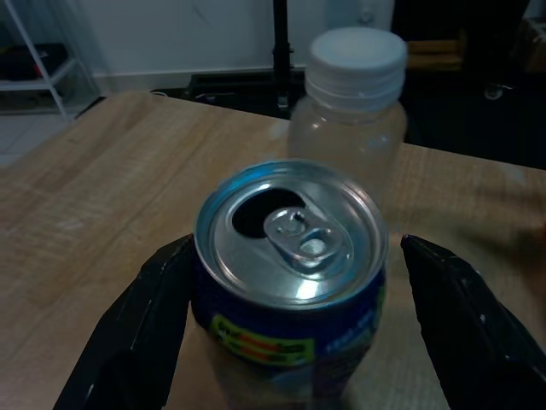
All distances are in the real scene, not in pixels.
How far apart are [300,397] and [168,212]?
16.4 cm

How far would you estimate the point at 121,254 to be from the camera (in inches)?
8.33

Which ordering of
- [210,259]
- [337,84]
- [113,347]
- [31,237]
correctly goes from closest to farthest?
[113,347]
[210,259]
[337,84]
[31,237]

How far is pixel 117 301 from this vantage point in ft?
0.236

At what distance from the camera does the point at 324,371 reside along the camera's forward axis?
94 millimetres

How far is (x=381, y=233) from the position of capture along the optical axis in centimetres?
9.2

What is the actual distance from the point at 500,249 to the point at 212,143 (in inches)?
8.70

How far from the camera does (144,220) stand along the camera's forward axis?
231 millimetres

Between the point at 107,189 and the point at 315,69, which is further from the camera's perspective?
the point at 107,189

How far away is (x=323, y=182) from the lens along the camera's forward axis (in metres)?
0.101

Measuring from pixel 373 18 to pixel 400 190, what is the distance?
1.311m

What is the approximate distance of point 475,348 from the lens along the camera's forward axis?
0.068 metres

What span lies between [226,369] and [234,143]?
8.55 inches

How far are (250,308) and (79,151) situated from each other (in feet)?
0.919

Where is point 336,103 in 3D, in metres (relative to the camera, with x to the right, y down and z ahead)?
(0.023, -0.037, 0.123)

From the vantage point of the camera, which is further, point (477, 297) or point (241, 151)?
point (241, 151)

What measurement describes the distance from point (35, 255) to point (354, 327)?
8.45 inches

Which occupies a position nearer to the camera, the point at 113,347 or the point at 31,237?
the point at 113,347

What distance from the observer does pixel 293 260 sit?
0.081 m

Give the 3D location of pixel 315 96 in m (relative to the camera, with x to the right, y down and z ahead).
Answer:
(0.016, -0.042, 0.130)

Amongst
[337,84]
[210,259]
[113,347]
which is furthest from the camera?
[337,84]

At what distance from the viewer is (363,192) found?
9.9cm

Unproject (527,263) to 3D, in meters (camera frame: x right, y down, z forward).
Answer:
(0.143, 0.033, 0.189)
